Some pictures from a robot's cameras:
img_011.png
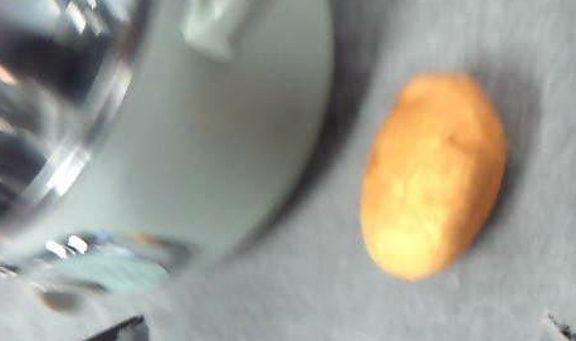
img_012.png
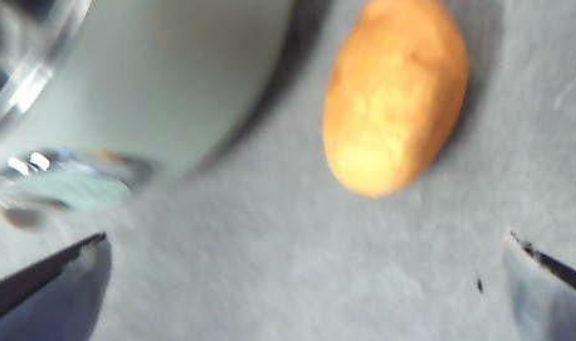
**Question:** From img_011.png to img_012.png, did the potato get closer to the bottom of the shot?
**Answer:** No

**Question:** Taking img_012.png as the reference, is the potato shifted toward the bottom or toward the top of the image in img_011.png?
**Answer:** Toward the bottom

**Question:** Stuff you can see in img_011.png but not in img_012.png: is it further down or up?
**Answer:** Up

